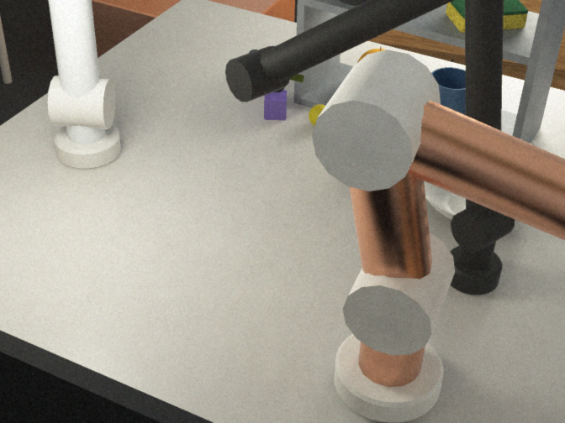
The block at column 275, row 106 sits 61 in from the camera.
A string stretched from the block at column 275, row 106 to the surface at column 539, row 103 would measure 17 in.
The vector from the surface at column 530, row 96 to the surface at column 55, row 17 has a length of 28 in.
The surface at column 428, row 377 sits 41 in from the camera.
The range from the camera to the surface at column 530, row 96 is 54 in.
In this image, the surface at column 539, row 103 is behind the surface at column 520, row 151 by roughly 24 in.
